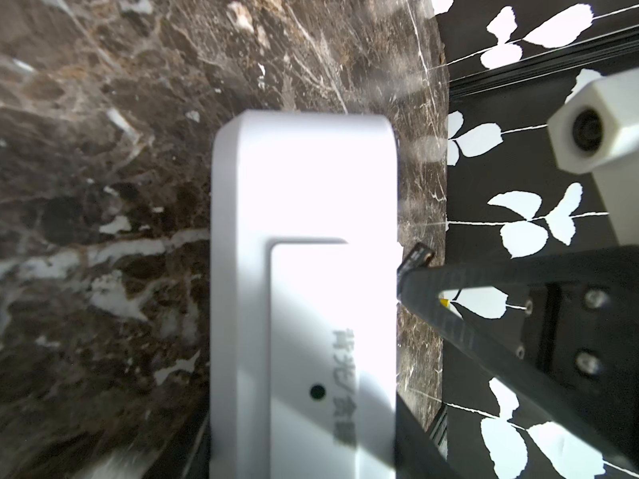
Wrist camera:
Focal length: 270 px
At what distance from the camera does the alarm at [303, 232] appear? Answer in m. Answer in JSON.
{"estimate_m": 0.065}
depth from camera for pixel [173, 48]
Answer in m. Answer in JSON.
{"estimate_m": 0.096}
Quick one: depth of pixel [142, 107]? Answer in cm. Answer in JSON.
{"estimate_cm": 8.7}
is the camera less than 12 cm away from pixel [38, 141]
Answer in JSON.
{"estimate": true}
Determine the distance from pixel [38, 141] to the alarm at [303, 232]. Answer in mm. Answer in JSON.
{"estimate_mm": 76}
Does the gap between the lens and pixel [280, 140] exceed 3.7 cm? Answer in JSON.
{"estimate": true}
